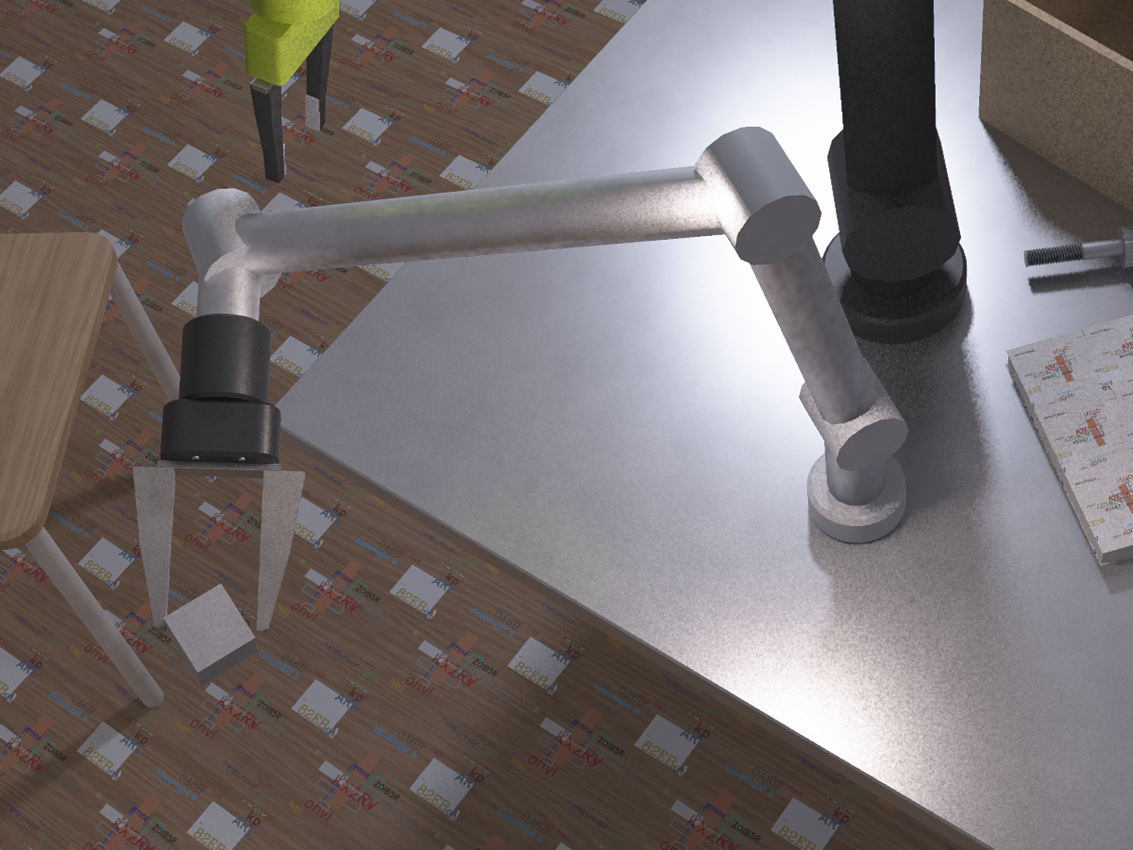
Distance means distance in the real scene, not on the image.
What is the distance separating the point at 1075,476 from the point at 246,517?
4.467 ft

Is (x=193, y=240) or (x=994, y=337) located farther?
(x=994, y=337)

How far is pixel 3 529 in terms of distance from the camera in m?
2.12

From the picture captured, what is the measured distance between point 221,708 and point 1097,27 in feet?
4.48

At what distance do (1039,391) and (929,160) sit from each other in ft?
0.75

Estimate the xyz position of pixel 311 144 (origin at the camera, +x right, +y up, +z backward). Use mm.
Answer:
(-401, 441, -3021)

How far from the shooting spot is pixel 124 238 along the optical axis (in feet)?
9.74

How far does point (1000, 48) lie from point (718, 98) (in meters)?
0.29

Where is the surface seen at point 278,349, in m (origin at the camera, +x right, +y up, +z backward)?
(-0.420, 0.109, -2.800)

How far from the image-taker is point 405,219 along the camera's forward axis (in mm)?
1396

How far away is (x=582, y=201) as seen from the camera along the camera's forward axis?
131.6 centimetres

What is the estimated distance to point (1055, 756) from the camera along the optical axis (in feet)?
4.87

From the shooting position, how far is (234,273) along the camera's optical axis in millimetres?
1485

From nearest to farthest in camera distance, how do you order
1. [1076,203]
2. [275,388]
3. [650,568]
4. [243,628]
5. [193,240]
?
1. [243,628]
2. [193,240]
3. [650,568]
4. [1076,203]
5. [275,388]

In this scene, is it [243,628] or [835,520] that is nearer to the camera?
[243,628]

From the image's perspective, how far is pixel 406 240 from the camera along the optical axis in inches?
55.04

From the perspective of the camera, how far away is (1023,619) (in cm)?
155.2

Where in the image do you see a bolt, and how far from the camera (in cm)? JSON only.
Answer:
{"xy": [1087, 250], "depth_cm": 171.5}
